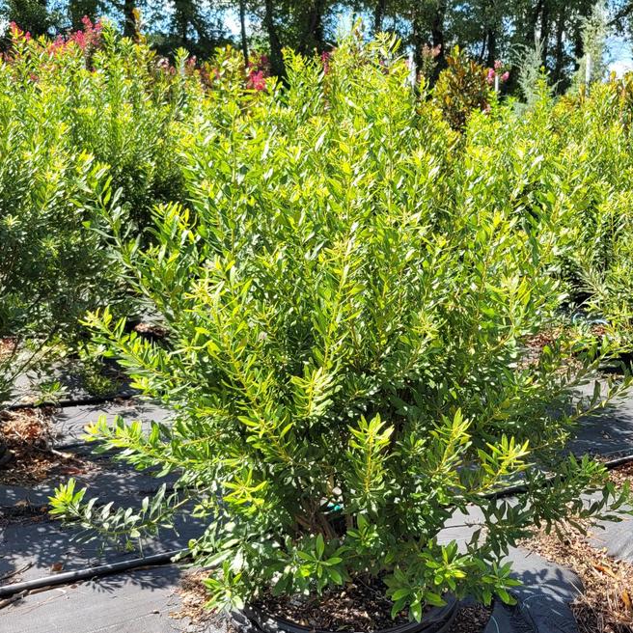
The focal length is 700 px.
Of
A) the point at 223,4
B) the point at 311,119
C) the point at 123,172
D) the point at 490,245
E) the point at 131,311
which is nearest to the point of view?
the point at 490,245

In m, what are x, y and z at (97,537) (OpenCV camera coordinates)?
(-0.93, 0.94, 3.11)

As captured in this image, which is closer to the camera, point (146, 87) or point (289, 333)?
point (289, 333)

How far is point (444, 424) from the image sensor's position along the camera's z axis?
1.79m

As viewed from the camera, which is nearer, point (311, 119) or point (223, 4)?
point (311, 119)

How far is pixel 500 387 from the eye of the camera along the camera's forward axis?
1.91 metres

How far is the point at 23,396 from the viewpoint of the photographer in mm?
4337

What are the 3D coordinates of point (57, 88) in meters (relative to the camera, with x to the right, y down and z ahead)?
(-1.75, -1.55, 4.79)

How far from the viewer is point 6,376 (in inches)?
144

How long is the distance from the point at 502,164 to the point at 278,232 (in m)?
0.91

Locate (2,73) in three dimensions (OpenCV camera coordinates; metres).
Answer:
(-2.10, -1.63, 4.75)

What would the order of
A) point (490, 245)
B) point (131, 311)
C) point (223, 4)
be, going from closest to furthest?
1. point (490, 245)
2. point (131, 311)
3. point (223, 4)

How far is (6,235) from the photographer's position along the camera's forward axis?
3.17m

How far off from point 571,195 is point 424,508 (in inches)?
39.2

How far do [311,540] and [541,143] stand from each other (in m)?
2.41

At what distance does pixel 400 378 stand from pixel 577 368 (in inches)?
26.5

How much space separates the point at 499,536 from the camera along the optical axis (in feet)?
6.29

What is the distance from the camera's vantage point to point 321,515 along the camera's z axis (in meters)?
2.20

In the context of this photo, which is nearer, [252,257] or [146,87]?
[252,257]

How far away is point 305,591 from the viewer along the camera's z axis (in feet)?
5.87

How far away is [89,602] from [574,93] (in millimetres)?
11010

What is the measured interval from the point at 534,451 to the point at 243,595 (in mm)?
919

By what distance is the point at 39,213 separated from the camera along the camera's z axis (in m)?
3.17
